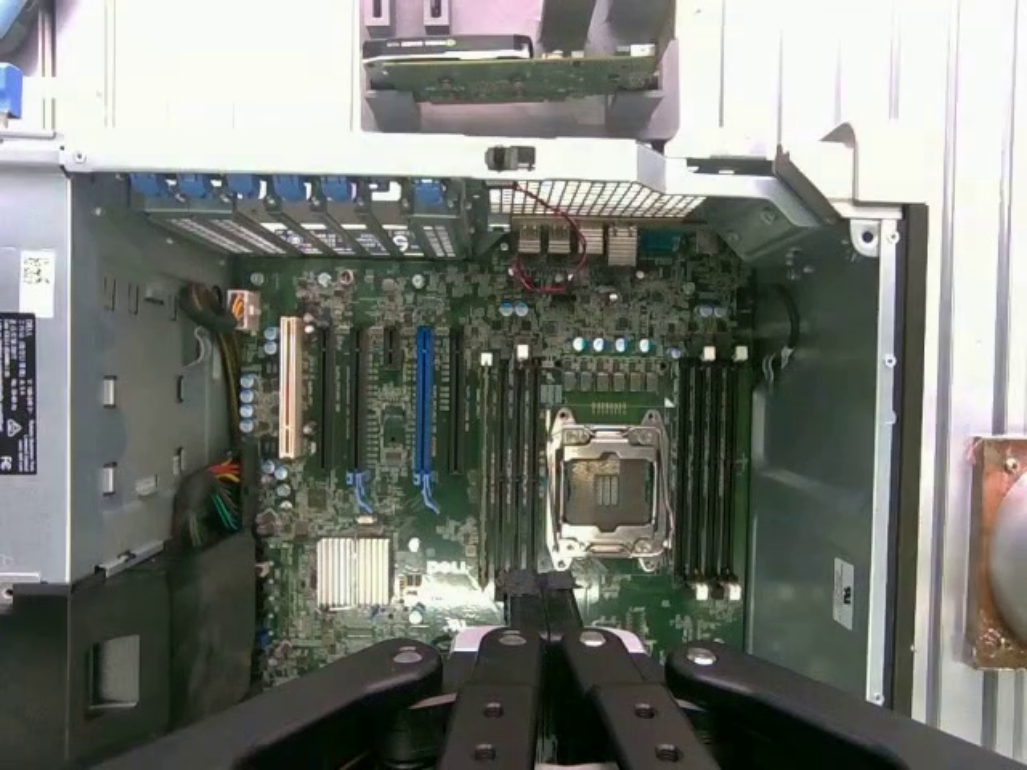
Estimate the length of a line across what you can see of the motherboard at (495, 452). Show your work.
Real span ≈ 30.9 cm
Edge pixels: (261, 471), (747, 433)
Apparent span = √((747 − 261)² + (471 − 433)²) = 487 px
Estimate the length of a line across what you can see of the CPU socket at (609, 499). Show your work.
Real span ≈ 8.4 cm
Edge pixels: (609, 425), (609, 557)
Apparent span = 557 − 425 = 132 px
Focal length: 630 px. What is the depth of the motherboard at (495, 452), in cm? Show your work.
Distance from the camera = focal length × real span / apparent span = 630 × 30.9 / 487 = 40.0 cm
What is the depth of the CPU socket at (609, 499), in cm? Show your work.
Distance from the camera = focal length × real span / apparent span = 630 × 8.4 / 132 = 40.1 cm
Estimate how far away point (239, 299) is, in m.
0.372
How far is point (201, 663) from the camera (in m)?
0.314
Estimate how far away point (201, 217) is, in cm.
30.1
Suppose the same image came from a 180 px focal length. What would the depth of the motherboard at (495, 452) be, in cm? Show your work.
Distance from the camera = focal length × real span / apparent span = 180 × 30.9 / 487 = 11.4 cm
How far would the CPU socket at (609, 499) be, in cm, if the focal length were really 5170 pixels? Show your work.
Distance from the camera = focal length × real span / apparent span = 5170 × 8.4 / 132 = 329.0 cm
